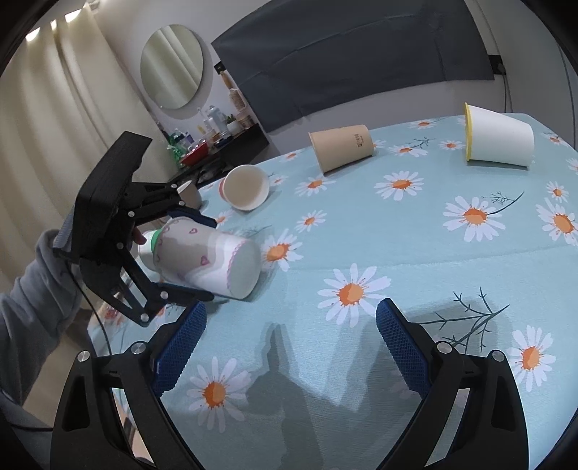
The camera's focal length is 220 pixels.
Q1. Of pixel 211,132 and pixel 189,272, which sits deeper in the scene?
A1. Pixel 211,132 is deeper.

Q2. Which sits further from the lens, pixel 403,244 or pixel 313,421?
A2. Pixel 403,244, I'd say.

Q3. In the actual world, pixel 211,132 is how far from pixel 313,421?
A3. About 133.7 centimeters, straight-line.

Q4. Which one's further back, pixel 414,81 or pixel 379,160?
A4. Pixel 414,81 is more distant.

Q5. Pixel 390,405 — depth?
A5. Depth: 8.6 centimeters.

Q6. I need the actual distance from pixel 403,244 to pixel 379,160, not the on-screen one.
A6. Around 17.6 centimeters, point to point.

